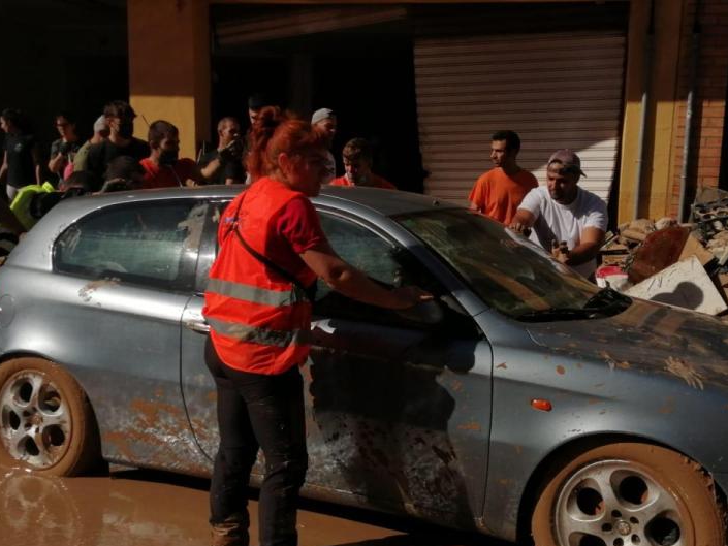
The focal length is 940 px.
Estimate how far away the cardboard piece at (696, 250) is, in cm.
718.0
